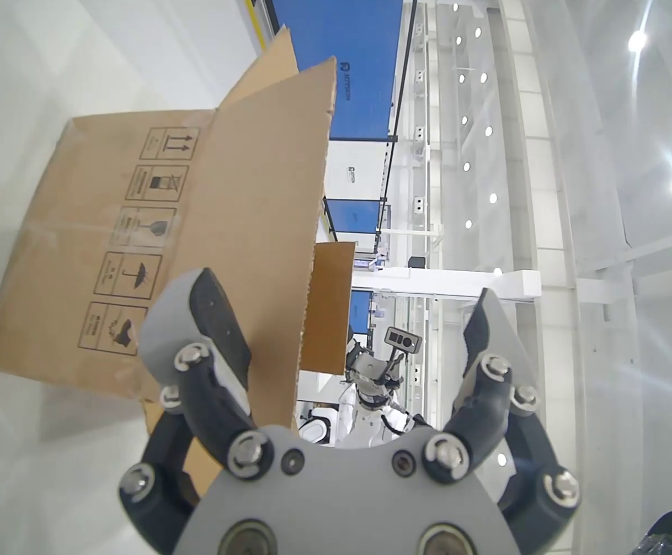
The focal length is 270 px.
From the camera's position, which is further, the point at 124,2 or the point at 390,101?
the point at 390,101

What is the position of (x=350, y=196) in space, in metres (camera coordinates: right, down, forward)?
(0.233, -1.320, 4.279)

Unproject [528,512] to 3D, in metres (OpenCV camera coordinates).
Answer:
(0.046, 0.057, 0.057)

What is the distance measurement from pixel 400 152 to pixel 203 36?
5.939 metres

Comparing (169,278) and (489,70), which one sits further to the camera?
(489,70)

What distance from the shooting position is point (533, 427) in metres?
0.072

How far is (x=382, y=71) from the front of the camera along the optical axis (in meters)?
2.175

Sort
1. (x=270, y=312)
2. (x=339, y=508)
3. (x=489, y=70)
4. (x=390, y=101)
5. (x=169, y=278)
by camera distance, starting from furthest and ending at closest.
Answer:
(x=489, y=70)
(x=390, y=101)
(x=169, y=278)
(x=270, y=312)
(x=339, y=508)

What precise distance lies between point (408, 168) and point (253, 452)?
23.783 feet

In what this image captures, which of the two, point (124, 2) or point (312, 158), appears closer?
point (312, 158)

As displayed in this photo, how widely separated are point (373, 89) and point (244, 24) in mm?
1167

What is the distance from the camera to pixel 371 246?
6.007 metres

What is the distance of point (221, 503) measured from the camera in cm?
5.3

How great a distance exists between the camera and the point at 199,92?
1.356 m

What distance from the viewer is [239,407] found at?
0.077 meters

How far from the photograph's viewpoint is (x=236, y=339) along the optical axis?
0.107 meters

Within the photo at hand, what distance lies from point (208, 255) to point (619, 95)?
5.565 meters

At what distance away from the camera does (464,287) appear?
5.316 metres

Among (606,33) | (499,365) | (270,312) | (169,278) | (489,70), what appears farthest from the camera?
(489,70)

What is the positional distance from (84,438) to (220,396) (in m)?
0.362

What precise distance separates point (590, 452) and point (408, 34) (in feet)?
19.184

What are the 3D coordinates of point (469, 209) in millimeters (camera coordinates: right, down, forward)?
(3195, -1623, 6138)

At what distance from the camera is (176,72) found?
3.868 ft
